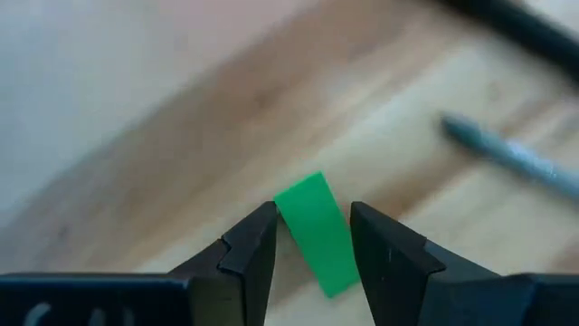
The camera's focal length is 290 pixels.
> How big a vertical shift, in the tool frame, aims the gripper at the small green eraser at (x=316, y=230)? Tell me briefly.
Roughly 0.4 cm down.
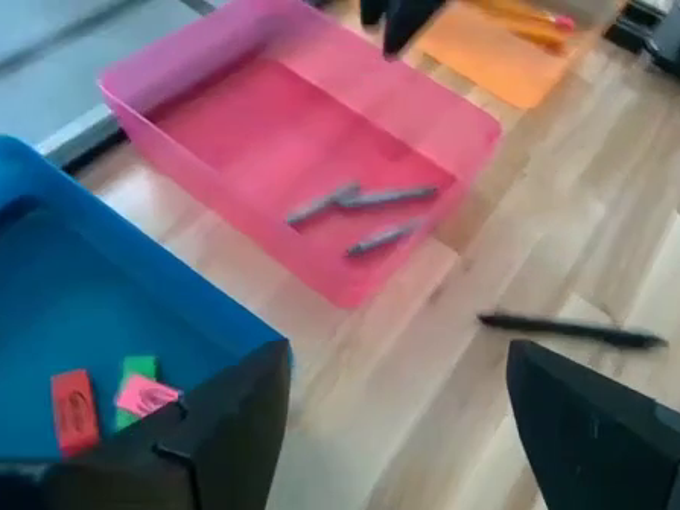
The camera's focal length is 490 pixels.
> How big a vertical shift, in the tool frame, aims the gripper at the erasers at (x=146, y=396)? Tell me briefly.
Roughly 11.2 cm down.
